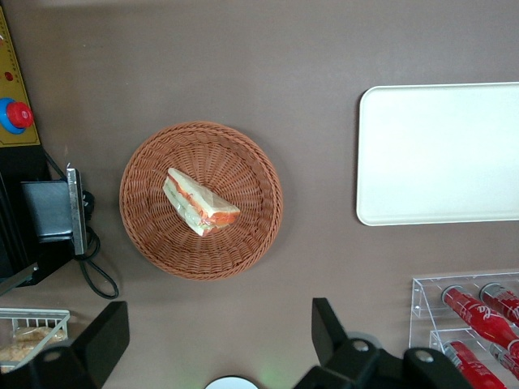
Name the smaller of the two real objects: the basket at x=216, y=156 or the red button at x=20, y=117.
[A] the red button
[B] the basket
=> A
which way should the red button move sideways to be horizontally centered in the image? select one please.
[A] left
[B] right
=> B
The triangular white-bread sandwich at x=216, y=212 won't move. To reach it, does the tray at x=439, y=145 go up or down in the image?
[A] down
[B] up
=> A
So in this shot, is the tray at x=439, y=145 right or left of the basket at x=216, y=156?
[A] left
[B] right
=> B
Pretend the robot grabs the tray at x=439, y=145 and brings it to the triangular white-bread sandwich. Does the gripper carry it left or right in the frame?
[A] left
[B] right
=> A
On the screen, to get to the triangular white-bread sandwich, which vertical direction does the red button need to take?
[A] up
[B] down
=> B
